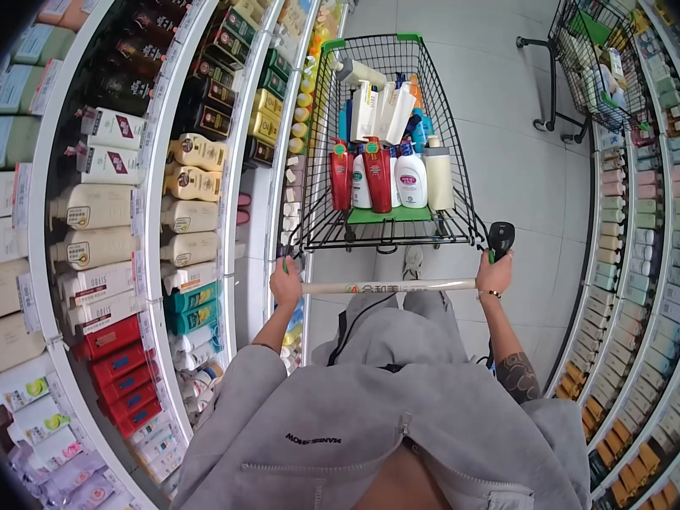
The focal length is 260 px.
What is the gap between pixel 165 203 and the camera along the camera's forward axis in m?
0.593

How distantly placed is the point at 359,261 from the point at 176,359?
45.07 inches

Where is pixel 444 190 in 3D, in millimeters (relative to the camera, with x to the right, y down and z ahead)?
(325, -202, 762)

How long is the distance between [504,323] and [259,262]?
94.6cm

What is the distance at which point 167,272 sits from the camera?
0.626 m

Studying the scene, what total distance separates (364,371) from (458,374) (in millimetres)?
148

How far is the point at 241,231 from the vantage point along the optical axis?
113.3 cm

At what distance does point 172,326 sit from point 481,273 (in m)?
0.821

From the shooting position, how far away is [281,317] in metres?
0.542

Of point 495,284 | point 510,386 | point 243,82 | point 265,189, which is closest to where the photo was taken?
point 510,386

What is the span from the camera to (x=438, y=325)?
0.545m

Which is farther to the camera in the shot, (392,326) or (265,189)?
(265,189)

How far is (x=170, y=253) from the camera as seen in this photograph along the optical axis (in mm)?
583

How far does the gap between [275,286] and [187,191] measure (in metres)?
0.352

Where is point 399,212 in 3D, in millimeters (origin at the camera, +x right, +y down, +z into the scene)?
(191, -138, 835)

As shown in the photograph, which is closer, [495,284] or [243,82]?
[495,284]

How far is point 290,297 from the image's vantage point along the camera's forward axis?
594 millimetres

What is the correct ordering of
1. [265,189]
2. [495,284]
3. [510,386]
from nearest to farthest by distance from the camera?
[510,386], [495,284], [265,189]

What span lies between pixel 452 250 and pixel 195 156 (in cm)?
133.9

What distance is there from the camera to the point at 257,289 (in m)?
1.103

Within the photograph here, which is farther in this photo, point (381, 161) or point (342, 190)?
point (342, 190)

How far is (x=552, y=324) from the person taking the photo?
1324mm

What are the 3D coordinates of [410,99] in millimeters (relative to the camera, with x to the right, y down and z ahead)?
(229, -525, 748)
